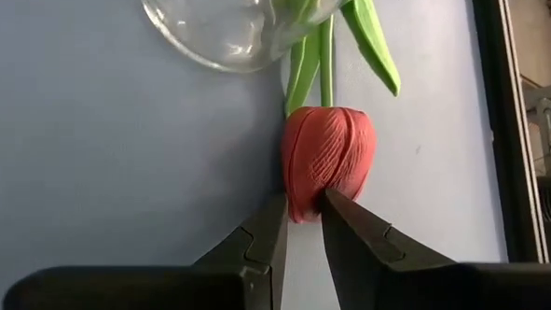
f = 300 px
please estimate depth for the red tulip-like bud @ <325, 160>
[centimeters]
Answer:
roughly 10.1 cm
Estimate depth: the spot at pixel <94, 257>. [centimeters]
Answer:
roughly 8.0 cm
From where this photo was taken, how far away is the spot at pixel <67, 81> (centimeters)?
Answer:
roughly 8.1 cm
